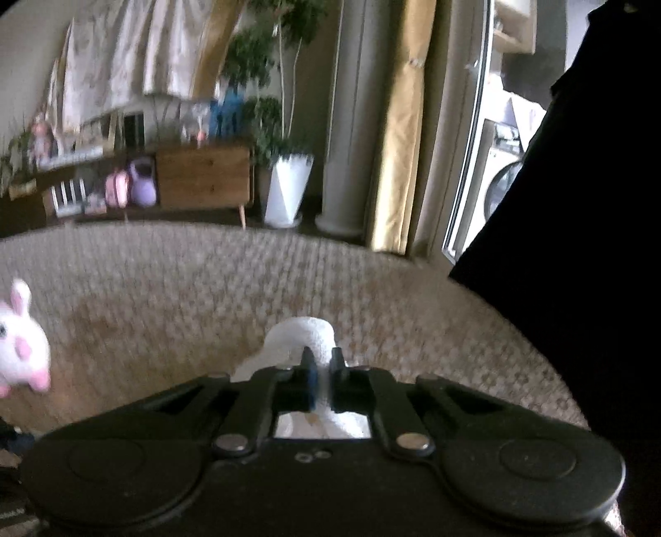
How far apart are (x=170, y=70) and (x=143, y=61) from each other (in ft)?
0.673

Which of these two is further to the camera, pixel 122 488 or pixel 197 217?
pixel 197 217

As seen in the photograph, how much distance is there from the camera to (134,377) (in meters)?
0.251

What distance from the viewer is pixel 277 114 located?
145.3 centimetres

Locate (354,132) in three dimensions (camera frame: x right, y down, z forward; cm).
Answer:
(14.6, -72.6, 137.4)

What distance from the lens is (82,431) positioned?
0.047m

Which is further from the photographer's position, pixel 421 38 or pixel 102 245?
pixel 421 38

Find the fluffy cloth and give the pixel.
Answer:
(303, 335)

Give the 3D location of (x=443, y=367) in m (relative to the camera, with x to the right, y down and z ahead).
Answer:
(0.126, 0.091, 0.304)

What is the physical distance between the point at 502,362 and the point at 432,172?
1195mm

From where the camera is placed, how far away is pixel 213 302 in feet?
1.193

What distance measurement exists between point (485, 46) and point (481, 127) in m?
0.398

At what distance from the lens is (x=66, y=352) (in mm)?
253

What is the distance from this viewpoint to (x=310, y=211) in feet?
6.003

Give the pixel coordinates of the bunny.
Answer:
(20, 351)

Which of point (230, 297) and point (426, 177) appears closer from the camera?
point (230, 297)

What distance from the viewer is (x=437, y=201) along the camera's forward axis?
4.510 feet

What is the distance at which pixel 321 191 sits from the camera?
1.778 m

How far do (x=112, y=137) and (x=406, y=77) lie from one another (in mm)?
1679
